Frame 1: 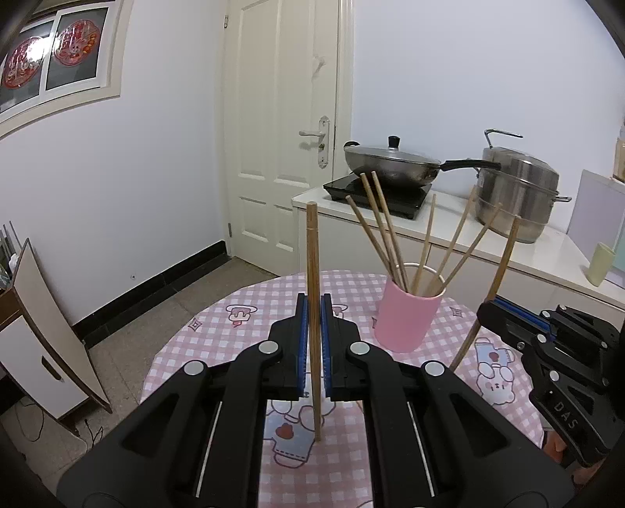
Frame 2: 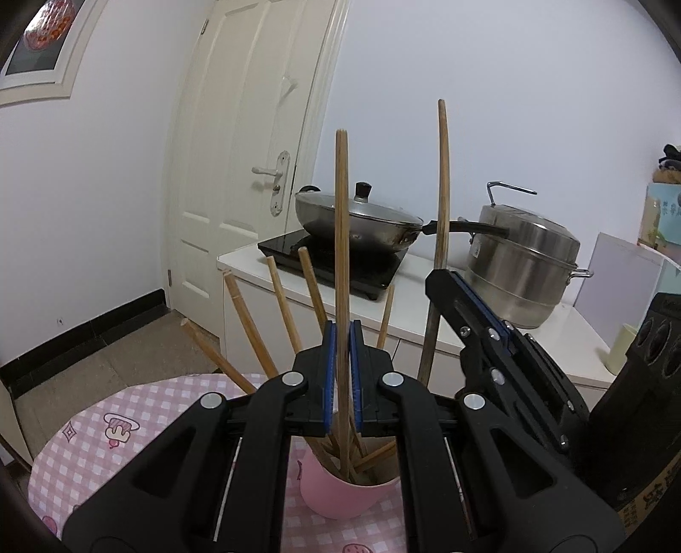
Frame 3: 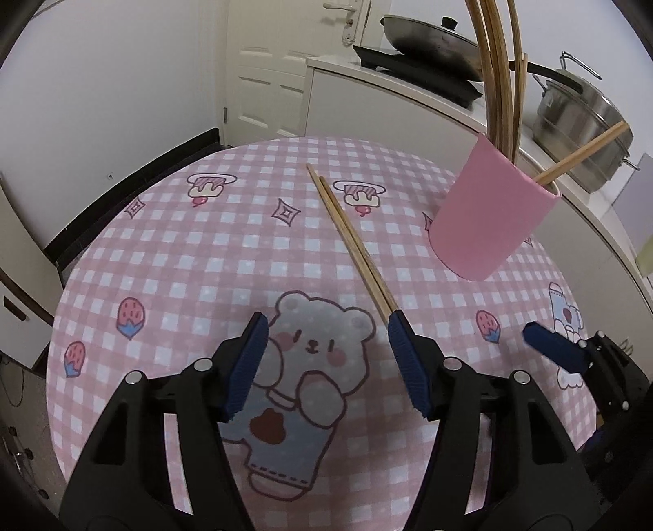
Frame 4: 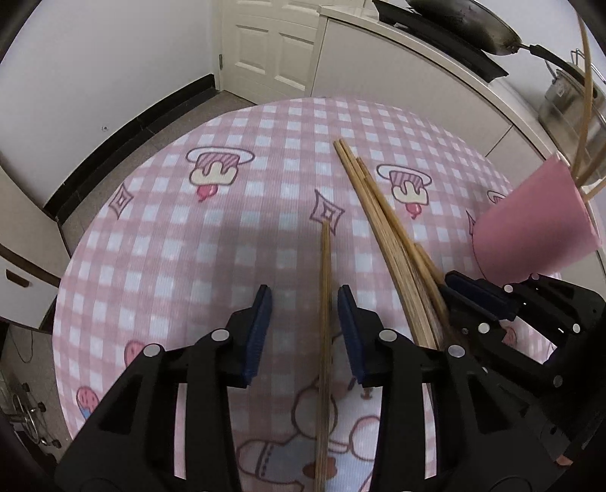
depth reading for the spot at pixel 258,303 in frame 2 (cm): 50
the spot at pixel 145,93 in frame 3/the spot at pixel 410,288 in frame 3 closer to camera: spot at pixel 410,288 in frame 3
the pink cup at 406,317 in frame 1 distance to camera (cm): 28
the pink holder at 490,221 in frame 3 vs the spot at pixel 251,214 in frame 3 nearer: pink holder at 490,221 in frame 3
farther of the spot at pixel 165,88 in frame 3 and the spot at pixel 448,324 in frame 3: spot at pixel 165,88 in frame 3
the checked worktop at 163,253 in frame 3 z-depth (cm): 17
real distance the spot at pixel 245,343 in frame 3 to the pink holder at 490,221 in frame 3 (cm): 17
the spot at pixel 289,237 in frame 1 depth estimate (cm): 145
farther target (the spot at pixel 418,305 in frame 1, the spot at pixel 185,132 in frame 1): spot at pixel 185,132 in frame 1
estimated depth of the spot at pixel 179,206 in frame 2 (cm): 120
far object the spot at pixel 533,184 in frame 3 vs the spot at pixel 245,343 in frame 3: spot at pixel 533,184 in frame 3
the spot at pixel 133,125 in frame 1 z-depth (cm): 95
